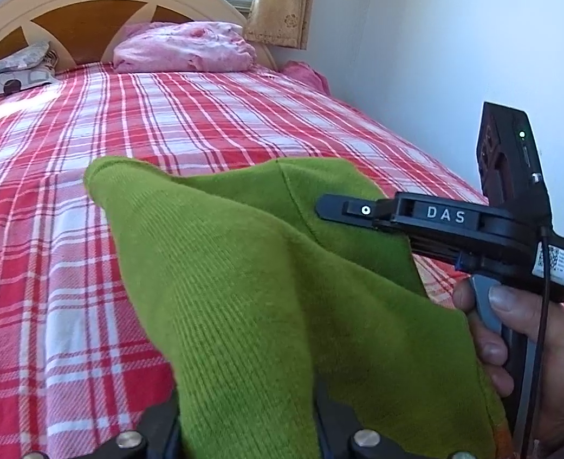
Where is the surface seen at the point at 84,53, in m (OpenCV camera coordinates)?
(-0.892, -0.898, 1.230)

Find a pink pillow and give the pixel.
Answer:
[182,49]

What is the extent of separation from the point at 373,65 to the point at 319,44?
36.0 cm

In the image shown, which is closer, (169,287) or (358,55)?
(169,287)

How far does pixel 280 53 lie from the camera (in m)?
1.751

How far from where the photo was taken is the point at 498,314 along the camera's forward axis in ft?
0.504

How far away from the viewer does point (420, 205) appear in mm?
165

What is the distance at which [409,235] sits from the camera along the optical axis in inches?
7.00

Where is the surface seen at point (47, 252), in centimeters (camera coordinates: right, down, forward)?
(-21.5, 1.2, 25.2)

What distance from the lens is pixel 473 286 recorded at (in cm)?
17.9

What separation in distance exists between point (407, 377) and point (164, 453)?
0.401 feet

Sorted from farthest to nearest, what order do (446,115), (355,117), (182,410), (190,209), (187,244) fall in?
(446,115)
(355,117)
(190,209)
(187,244)
(182,410)

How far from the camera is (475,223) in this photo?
0.147m

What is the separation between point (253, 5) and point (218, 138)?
1383 millimetres

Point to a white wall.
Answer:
[474, 30]

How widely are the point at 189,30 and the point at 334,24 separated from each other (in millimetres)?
1038

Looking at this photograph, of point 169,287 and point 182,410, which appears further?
point 169,287

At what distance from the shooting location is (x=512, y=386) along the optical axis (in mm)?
146

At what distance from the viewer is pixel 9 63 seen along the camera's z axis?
868mm

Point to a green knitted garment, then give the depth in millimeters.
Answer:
(258, 312), 100 millimeters
